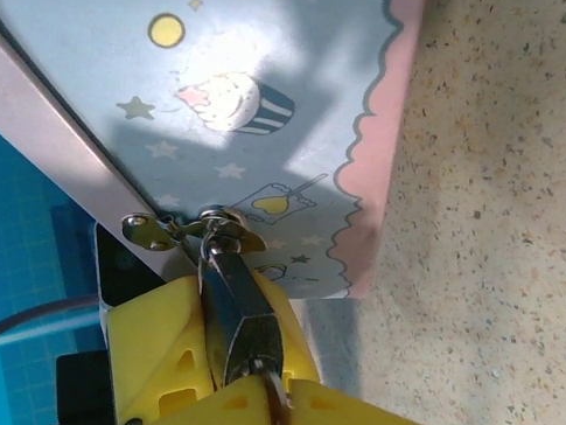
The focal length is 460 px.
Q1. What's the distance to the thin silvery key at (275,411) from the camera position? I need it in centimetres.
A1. 7.7 cm.

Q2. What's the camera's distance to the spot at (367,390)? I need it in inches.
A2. 12.6 in.

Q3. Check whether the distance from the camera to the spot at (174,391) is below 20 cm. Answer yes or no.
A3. Yes.

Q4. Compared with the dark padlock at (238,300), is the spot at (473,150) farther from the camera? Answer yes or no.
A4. Yes.

